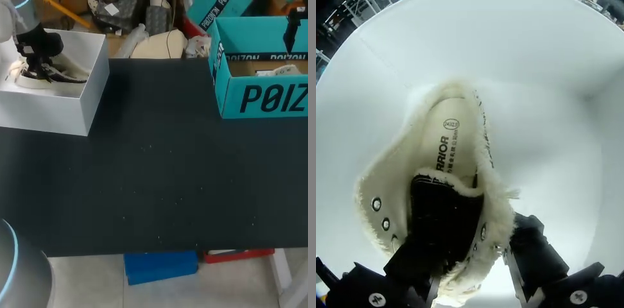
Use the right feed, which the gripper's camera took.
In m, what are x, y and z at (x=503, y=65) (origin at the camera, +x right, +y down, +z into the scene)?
(0.038, -0.104, 0.132)

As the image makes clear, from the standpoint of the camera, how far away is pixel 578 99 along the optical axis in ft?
0.48

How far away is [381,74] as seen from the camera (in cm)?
12.3

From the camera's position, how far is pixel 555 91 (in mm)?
149

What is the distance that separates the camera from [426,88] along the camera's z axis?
16.8 centimetres

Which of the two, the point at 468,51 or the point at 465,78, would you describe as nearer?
the point at 468,51

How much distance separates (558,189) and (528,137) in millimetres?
73

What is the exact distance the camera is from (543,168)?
139 millimetres

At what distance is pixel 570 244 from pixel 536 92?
217 millimetres

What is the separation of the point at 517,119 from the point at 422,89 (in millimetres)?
136

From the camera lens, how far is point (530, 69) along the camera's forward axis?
131mm

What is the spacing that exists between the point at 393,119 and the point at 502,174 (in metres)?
0.16

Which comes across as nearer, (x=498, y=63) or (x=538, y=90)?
(x=498, y=63)

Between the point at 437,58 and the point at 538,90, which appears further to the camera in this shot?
the point at 538,90

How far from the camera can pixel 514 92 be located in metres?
0.15

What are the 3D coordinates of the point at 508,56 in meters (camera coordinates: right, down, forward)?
(0.040, -0.107, 0.116)

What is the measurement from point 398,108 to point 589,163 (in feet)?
0.91

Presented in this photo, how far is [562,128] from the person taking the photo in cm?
14.2

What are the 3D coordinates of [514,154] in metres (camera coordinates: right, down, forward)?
(0.049, 0.000, 0.145)

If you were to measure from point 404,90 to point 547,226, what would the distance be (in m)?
0.27

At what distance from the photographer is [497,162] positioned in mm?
146
